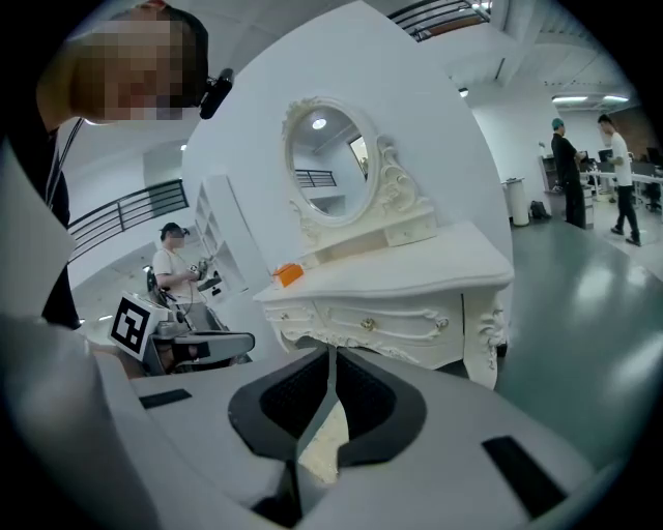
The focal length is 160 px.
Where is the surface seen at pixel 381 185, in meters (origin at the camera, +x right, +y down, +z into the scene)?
(0.204, -0.326, 0.558)

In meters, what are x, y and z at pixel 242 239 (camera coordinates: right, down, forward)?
(-0.802, -0.263, 1.315)

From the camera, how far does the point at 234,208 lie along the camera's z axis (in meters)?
1.286

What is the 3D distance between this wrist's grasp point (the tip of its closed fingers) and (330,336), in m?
0.446

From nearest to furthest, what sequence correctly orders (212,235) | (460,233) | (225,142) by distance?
(460,233), (225,142), (212,235)

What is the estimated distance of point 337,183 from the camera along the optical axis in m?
0.727

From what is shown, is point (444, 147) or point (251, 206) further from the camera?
point (251, 206)

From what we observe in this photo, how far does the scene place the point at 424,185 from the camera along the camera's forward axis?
0.483 metres

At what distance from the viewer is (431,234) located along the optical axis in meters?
0.437

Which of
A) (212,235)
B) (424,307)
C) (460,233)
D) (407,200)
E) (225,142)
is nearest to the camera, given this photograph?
(424,307)

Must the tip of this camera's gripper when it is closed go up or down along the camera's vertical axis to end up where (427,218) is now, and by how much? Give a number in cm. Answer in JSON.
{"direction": "up", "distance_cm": 20.6}

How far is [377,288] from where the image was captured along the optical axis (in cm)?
31.0

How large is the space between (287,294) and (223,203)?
49.93 inches

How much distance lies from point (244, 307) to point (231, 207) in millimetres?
935

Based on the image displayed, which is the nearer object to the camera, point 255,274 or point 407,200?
point 407,200

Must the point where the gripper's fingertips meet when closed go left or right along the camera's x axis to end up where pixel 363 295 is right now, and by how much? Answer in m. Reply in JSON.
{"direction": "right", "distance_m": 0.077}

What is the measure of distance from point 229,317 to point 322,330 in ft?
3.402

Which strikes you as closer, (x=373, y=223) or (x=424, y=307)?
(x=424, y=307)

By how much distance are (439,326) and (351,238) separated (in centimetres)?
47.0

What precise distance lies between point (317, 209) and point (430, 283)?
718mm

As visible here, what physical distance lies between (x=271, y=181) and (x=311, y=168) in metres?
0.334

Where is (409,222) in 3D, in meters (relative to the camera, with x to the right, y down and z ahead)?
(0.254, -0.148, 0.456)

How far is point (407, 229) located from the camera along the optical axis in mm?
469

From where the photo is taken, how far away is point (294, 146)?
730 millimetres

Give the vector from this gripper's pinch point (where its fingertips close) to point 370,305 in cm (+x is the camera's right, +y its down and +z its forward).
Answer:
(9.7, 3.1, 23.0)

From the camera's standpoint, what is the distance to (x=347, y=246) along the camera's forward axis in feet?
2.265

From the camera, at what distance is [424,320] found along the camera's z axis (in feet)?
0.866
